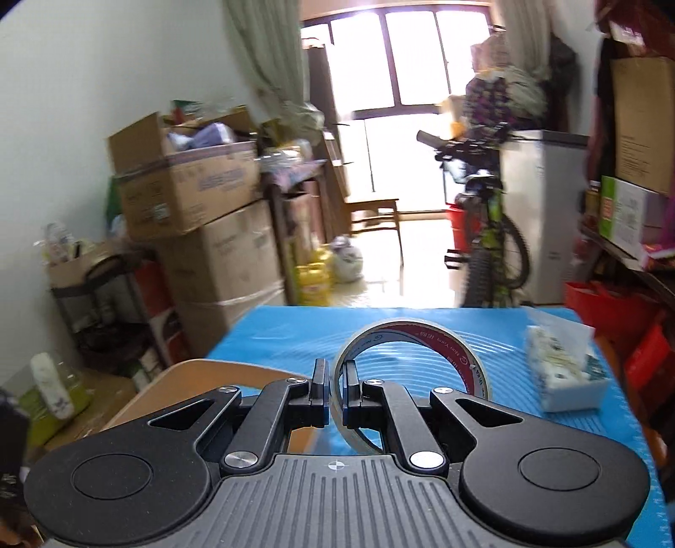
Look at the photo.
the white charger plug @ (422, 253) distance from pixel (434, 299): Not in view
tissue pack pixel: (561, 375)
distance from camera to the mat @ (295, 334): 569 mm
